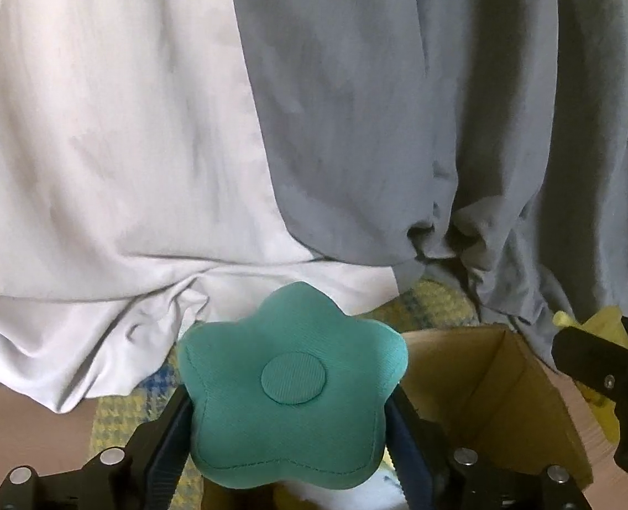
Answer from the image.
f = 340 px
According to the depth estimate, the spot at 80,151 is 27 cm from the camera.
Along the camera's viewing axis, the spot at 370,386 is 10 cm out.
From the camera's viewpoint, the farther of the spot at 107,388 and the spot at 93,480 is the spot at 107,388.
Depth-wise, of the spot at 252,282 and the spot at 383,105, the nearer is the spot at 383,105.
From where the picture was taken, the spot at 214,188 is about 34 cm away.
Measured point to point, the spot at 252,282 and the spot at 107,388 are 23 cm apart.
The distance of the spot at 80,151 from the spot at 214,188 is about 15 cm.
